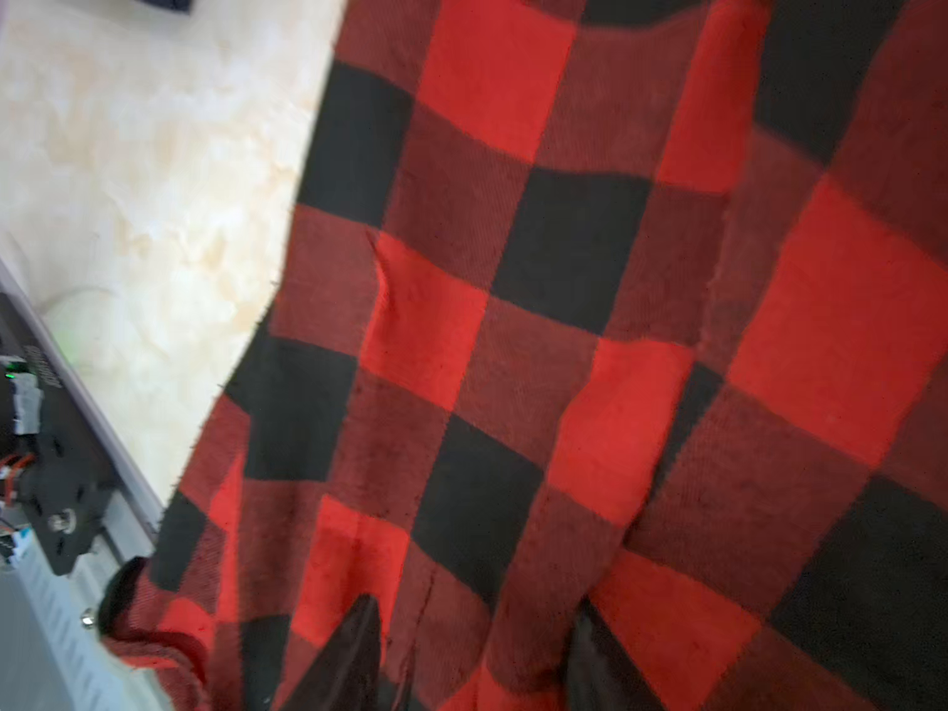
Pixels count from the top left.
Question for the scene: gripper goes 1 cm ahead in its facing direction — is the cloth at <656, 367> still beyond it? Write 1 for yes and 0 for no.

1

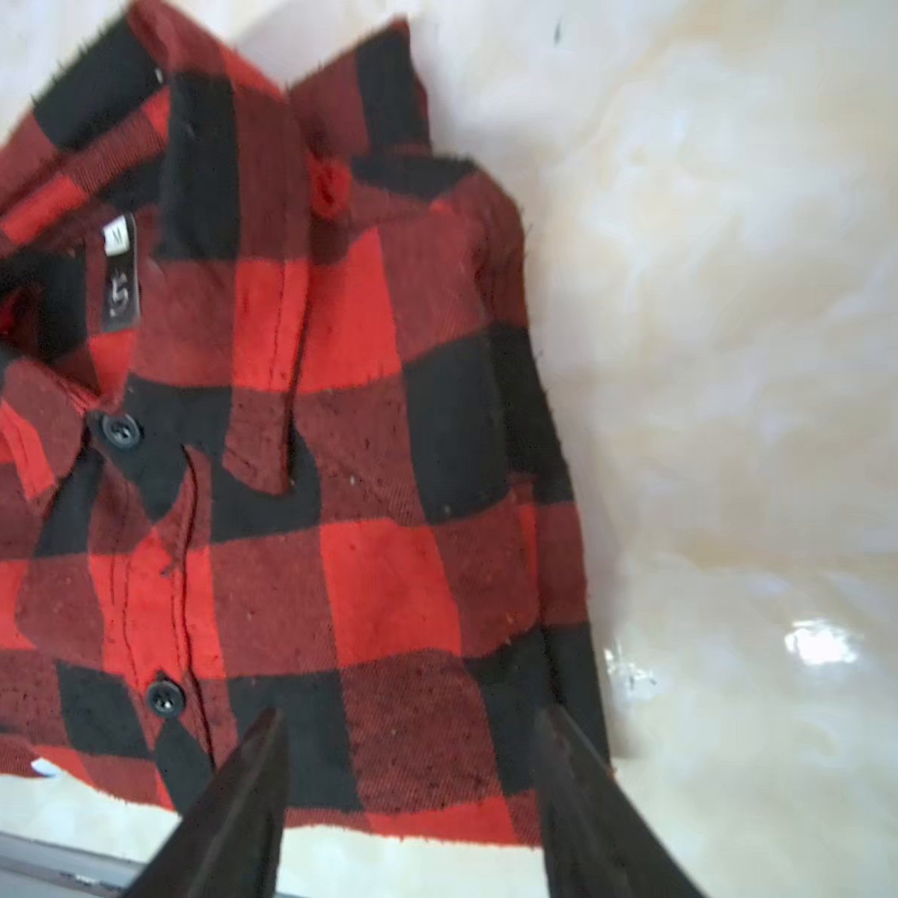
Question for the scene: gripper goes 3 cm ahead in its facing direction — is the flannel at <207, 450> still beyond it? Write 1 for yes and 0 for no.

1

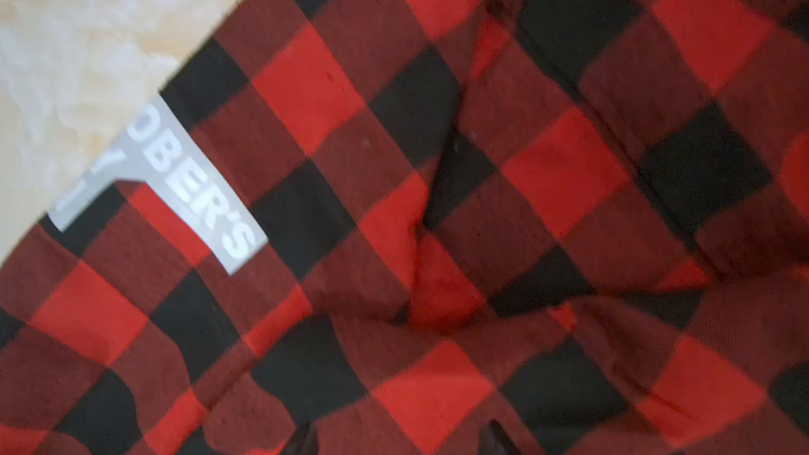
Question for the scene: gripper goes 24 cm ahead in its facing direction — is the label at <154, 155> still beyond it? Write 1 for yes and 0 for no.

0

